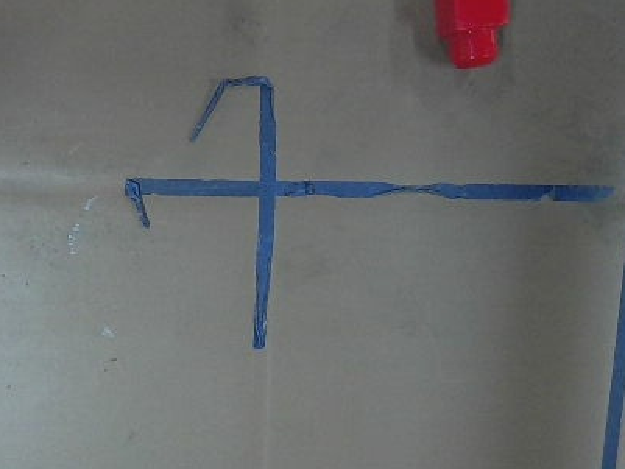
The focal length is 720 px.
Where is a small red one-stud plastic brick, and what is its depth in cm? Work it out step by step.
Location: (469, 11)
Opposite edges: (435, 12), (508, 12)
Size in the image = 508 - 435 = 73 px
True size ≈ 4.1 cm
Distance = focal length · true size / size in the image = 720 · 4.1 / 73 = 40.4 cm
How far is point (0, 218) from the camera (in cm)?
44.0
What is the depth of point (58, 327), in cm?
45.3
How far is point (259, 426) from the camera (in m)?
0.470
